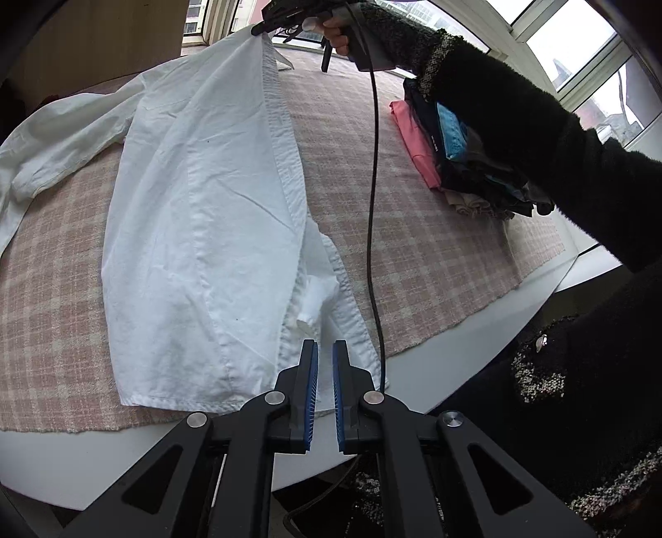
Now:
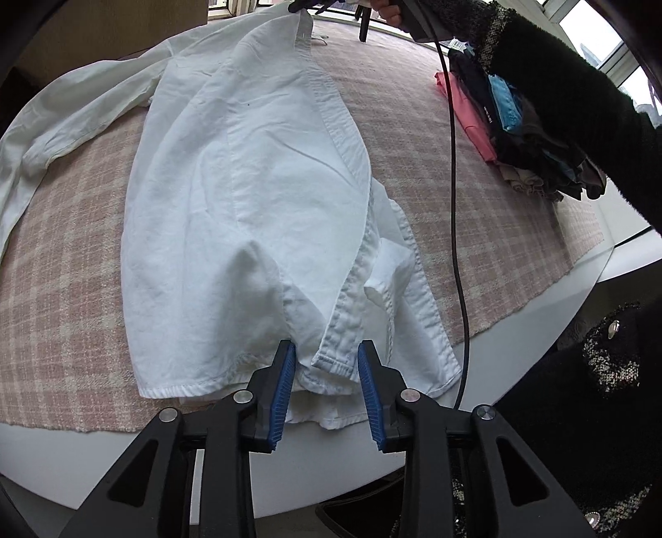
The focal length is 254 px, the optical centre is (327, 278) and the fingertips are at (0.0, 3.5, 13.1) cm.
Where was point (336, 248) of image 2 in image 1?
[271, 288]
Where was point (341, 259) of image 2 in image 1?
[275, 298]
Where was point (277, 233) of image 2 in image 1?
[225, 273]
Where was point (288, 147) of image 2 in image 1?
[238, 194]
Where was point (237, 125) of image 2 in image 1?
[197, 165]
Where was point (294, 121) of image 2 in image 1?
[247, 165]
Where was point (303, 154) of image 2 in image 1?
[251, 200]
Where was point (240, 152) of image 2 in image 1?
[198, 195]
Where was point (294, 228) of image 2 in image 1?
[238, 271]
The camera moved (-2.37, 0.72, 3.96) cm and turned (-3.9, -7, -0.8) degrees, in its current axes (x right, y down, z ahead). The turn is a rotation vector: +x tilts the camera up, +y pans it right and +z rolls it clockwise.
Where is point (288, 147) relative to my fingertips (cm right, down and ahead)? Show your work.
Match in image 1: (238, 194)
Lens distortion: too large to triangulate
Estimated depth ≈ 16.9 cm
Right of the camera ≈ -2.9 cm
Down from the camera ≈ -9.7 cm
From the fingertips = (right, down, depth) − fingertips = (-2.9, -9.7, 16.9) − (0.0, 3.5, 13.1) = (-2.9, -13.2, 3.8) cm
Between the fingers? no
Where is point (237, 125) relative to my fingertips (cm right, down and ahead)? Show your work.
Match in image 1: (197, 165)
Lens distortion: too large to triangulate
Estimated depth ≈ 16.6 cm
Right of the camera ≈ -7.1 cm
Down from the camera ≈ -12.2 cm
From the fingertips = (right, down, depth) − fingertips = (-7.1, -12.2, 16.6) − (0.0, 3.5, 13.1) = (-7.1, -15.7, 3.5) cm
Between the fingers? no
